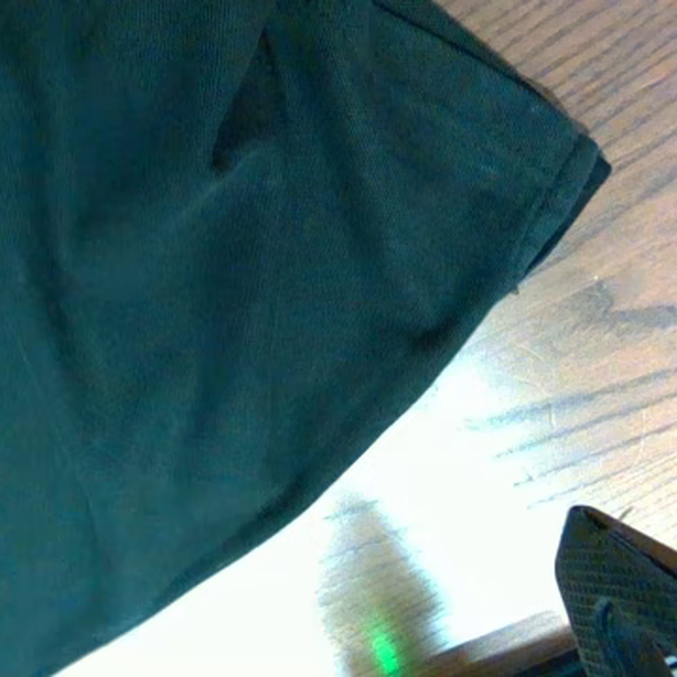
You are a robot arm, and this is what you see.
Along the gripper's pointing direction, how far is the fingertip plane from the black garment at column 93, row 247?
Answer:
Looks like 10.9 centimetres.
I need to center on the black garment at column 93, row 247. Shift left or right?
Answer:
Left, that's it.
